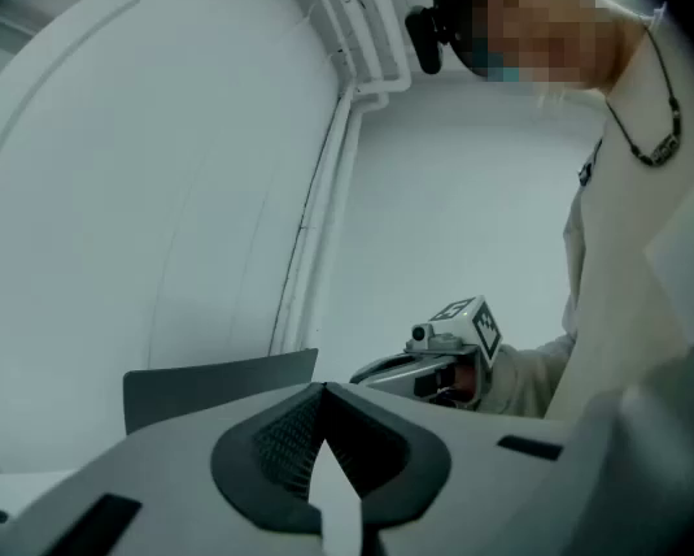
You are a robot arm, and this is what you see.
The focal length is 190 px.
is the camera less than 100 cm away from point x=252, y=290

Yep.

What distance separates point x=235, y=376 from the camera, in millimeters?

456 mm.

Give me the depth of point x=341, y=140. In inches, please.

46.6 in.

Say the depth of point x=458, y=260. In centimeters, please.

89.4 cm.

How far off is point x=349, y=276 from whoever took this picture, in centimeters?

102.8 cm.

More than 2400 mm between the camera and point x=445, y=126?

Nope.

